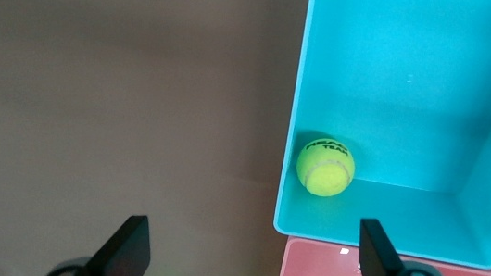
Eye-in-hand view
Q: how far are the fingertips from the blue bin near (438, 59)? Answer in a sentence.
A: The gap is 28.4 cm.
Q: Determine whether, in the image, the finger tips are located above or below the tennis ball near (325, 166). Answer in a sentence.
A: The finger tips appear below the tennis ball near (325, 166) in the image.
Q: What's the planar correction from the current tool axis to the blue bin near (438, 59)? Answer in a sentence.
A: To line the gripper up with the blue bin near (438, 59) in its own frame, it should move 17.5 cm right and 7.3 cm up.
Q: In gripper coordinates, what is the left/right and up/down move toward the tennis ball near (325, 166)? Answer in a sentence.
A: Move the gripper 6.0 cm right and 4.0 cm down.
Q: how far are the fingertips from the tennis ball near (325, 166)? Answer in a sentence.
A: The gap is 22.4 cm.
